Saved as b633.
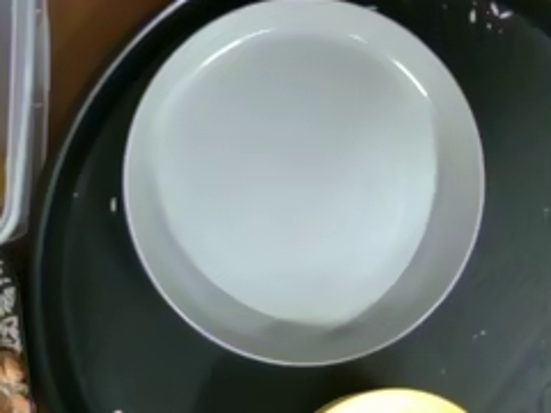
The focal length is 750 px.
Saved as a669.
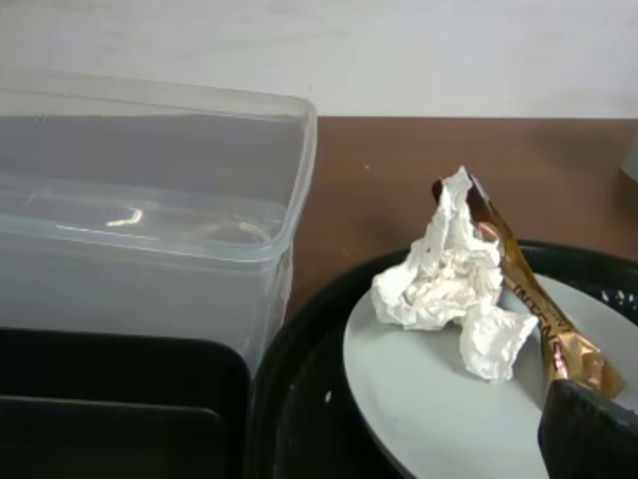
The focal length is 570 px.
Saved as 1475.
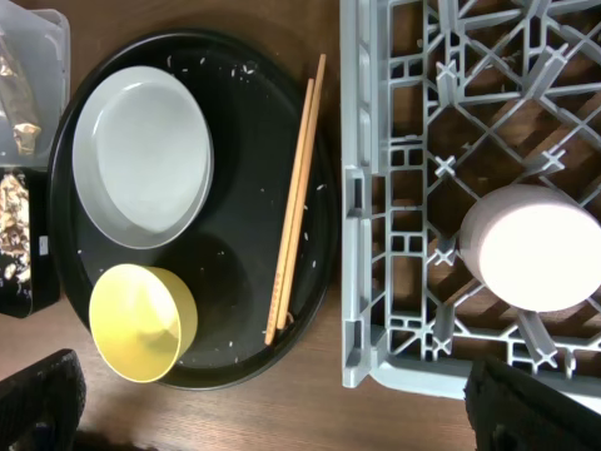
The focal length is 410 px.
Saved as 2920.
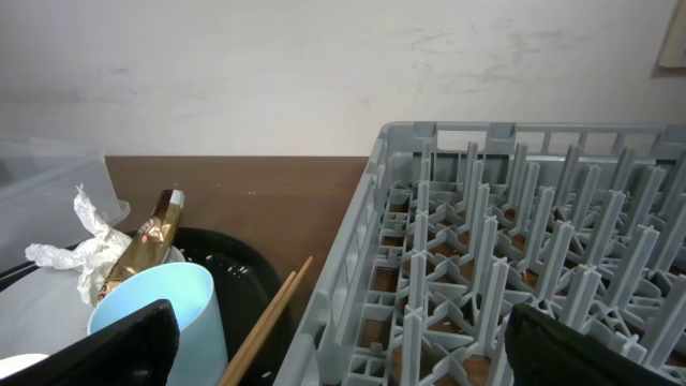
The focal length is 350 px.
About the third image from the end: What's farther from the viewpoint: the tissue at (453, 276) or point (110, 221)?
point (110, 221)
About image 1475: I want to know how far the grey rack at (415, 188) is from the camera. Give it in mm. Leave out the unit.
328
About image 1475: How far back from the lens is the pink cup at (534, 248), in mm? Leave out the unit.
210
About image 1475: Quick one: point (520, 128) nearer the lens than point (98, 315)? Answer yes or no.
yes
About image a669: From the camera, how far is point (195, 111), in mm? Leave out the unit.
391
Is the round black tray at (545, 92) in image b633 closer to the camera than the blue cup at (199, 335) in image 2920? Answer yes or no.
no
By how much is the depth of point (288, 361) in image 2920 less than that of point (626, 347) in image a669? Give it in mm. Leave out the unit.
183
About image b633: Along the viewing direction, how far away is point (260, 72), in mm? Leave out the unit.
397
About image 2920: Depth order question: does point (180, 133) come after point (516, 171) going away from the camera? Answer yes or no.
yes
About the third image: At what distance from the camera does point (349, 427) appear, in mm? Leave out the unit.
370
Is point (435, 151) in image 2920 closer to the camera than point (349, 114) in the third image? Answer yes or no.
no
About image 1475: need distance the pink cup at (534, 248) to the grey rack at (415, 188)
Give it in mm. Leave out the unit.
128
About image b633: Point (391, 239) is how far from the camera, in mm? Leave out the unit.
409
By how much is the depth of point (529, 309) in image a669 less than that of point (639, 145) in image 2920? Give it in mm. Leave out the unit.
64
